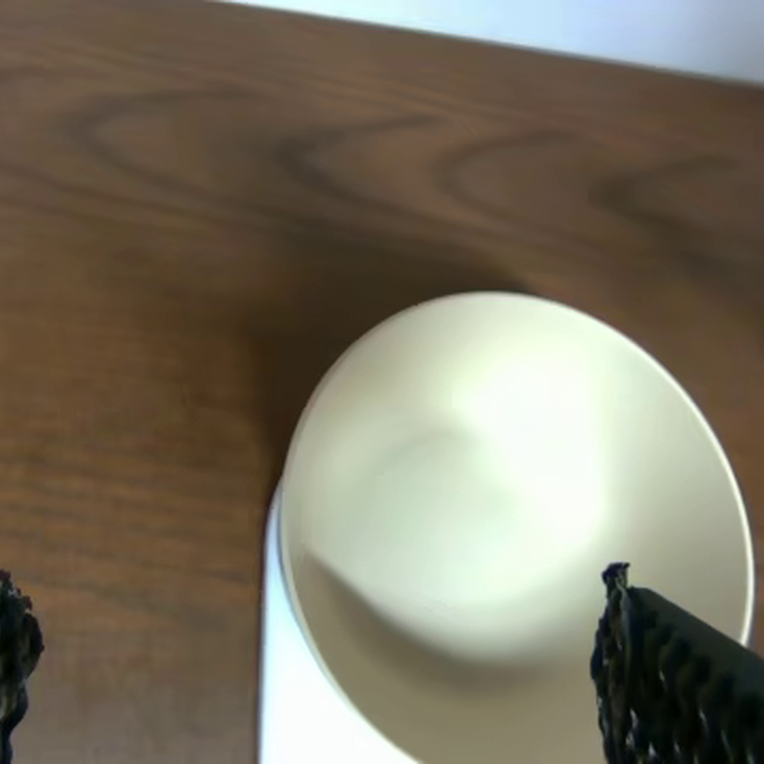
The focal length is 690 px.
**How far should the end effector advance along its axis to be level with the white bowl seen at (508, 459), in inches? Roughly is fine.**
7 inches

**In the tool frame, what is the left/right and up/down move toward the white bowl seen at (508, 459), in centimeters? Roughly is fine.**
8 centimeters to the right; 9 centimeters down

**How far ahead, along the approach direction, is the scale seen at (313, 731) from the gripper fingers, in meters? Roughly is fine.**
0.11 meters

